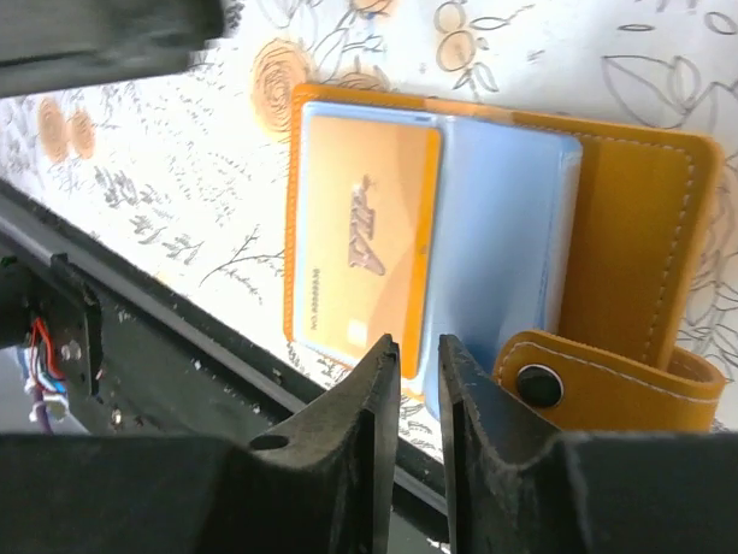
Guess how far point (470, 336) is from the lens. Measure in inches.
approximately 5.8 in
hey which is further back, point (390, 347) or point (33, 31)
point (390, 347)
Where along the depth axis is point (435, 74), counting from the camera? Measure in inches.
approximately 6.4 in
Compare the depth of point (526, 15) and point (66, 240); which is closer to the camera?
point (526, 15)
